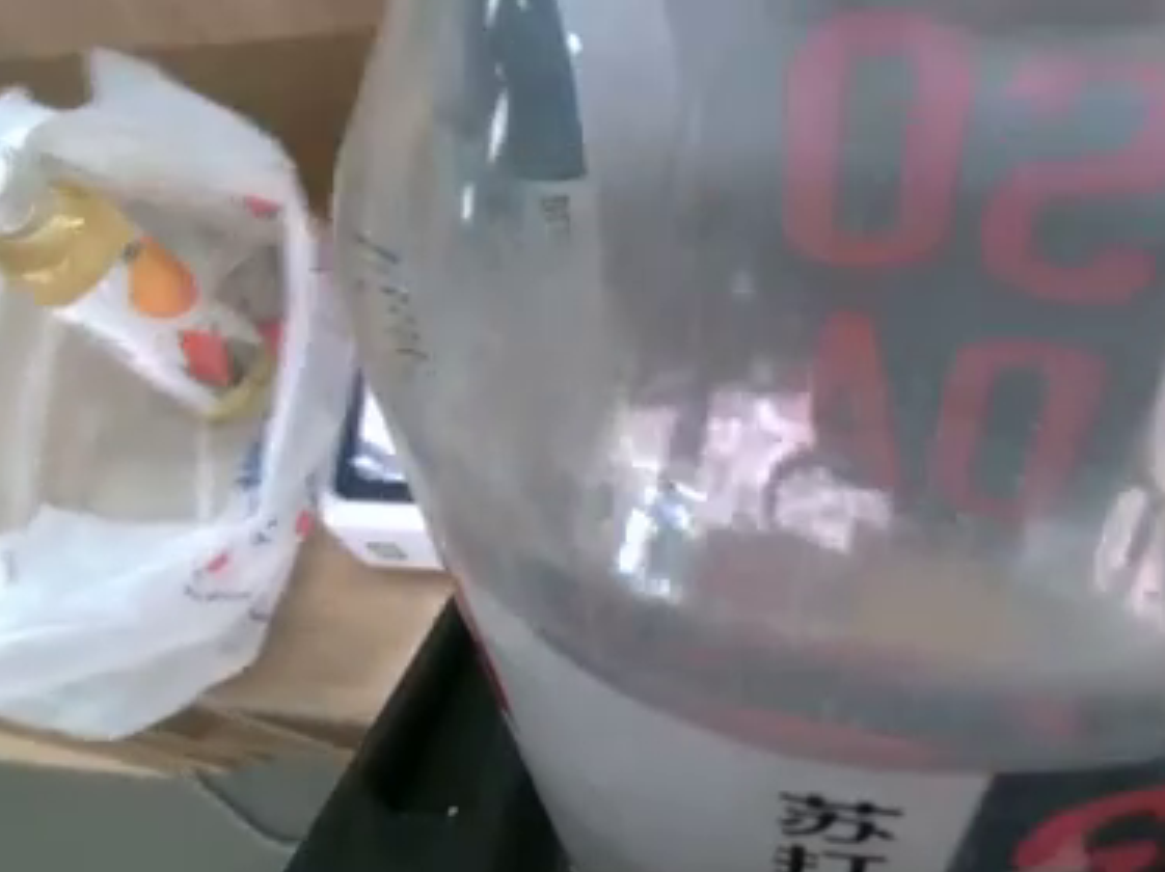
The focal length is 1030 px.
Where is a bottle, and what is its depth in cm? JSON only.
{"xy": [70, 253], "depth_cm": 49.9}
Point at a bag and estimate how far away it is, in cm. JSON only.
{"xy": [63, 527], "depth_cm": 49.9}
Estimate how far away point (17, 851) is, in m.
1.322
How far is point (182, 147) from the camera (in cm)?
54.4
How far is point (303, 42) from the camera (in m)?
0.728
